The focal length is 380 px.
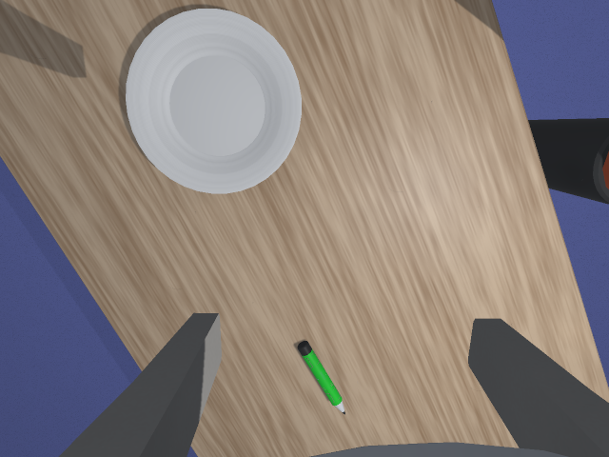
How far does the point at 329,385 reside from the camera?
455mm

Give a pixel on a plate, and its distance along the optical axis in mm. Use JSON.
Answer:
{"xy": [213, 101], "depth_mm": 381}

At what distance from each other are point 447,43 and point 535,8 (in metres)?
0.991

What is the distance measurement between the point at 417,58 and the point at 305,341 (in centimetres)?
32.9

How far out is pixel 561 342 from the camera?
1.472 ft

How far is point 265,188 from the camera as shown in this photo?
16.01 inches

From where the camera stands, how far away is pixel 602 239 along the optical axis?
4.120 feet

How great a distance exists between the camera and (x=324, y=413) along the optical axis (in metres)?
0.481

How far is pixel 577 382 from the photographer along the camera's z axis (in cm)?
7.2

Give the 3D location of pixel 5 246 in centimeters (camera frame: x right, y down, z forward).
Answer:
(-102.7, 6.0, 130.1)

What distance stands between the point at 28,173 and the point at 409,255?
0.425 m

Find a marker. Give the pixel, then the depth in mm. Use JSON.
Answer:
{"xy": [321, 375], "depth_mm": 450}

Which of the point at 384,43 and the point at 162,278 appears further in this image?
the point at 162,278

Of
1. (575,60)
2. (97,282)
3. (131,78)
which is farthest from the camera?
(575,60)

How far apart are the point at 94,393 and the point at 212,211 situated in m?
1.413

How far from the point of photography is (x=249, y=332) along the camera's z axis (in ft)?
1.486

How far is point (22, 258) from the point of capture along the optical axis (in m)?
1.311

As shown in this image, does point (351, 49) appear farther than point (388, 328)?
No

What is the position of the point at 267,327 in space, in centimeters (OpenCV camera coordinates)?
(-4.4, 11.7, 45.1)
